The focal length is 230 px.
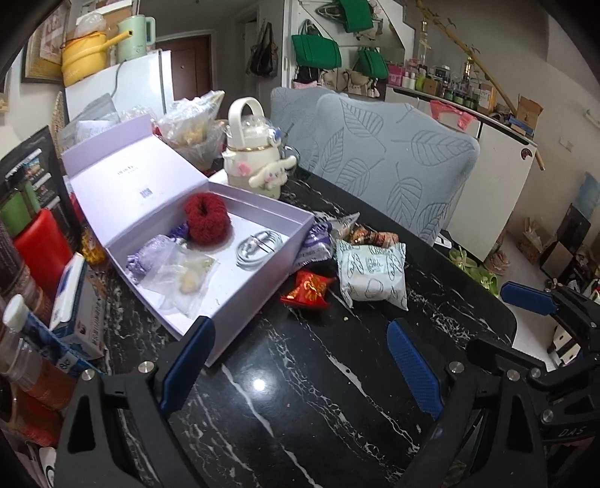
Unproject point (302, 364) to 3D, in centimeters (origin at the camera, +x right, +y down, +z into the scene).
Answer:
(0.3, 11.0, 21.3)

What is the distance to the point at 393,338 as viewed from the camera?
0.103 meters

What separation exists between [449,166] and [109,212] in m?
0.620

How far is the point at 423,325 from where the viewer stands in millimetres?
243

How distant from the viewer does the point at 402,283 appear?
0.778 ft

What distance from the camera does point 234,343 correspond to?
22.6cm

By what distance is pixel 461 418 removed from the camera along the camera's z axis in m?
0.041

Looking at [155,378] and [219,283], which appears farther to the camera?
[219,283]

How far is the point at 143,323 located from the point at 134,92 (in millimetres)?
980

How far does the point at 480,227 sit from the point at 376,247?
4.915 ft

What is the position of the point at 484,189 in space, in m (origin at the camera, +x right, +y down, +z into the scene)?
(1.190, -0.418, 1.080)

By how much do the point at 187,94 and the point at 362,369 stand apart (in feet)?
13.340

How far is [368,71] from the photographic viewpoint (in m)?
1.715

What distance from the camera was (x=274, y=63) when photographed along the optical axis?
157.4 cm

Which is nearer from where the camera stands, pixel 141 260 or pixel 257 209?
pixel 141 260

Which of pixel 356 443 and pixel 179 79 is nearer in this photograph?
pixel 356 443

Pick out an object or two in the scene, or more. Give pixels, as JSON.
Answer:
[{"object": "red jar", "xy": [41, 247]}]

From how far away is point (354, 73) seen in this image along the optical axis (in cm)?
179.5
